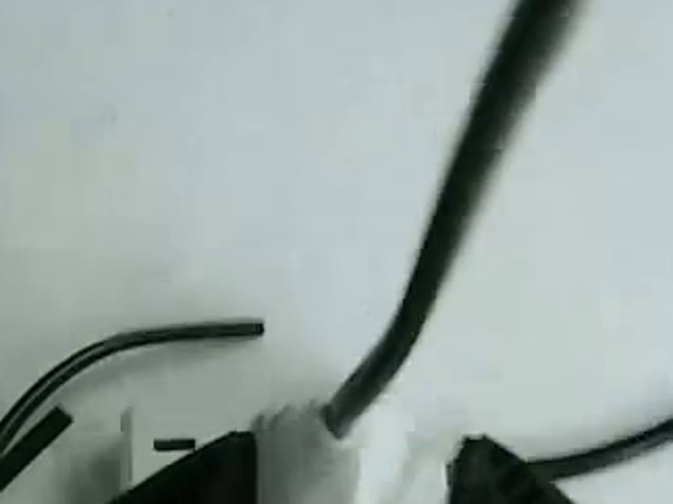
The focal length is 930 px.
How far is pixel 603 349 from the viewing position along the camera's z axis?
0.192 metres

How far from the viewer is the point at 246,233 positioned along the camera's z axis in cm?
19.8

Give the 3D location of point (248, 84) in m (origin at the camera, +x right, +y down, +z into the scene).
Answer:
(-0.019, -0.037, 0.210)

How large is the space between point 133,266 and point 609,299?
0.099m

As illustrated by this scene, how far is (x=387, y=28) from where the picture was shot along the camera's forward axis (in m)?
0.217

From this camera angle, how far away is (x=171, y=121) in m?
0.206

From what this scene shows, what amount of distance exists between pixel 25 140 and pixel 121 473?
0.248ft

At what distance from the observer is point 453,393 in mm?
188

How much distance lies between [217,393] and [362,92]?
0.074 meters

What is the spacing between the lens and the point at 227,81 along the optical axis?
210 millimetres

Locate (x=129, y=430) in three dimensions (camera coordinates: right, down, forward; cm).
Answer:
(-4.0, 3.4, 17.6)

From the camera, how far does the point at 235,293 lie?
0.633ft

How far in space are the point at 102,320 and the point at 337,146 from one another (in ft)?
0.205

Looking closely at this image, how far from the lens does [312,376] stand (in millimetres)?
188

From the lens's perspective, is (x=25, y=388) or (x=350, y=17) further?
(x=350, y=17)

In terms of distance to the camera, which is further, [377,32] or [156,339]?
[377,32]
